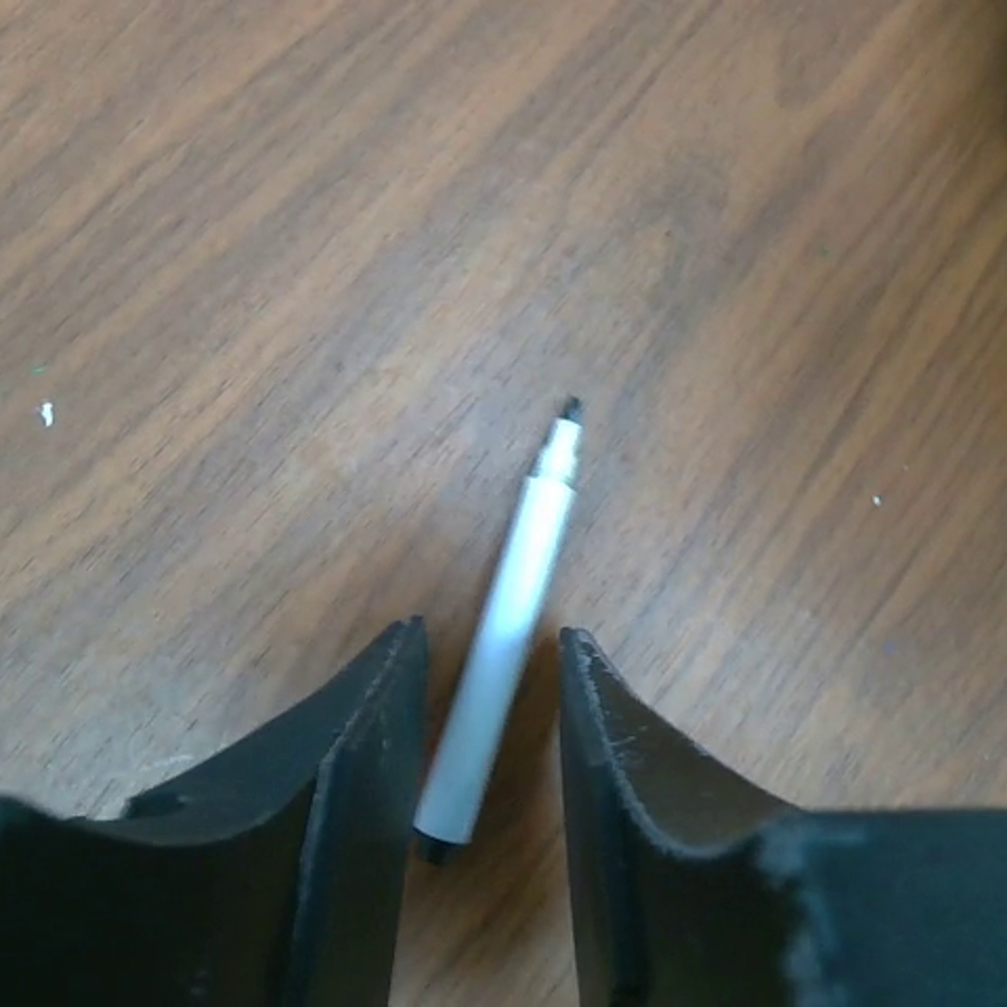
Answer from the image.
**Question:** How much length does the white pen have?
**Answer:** 9 cm.

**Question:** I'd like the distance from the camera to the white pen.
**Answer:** 14 cm.

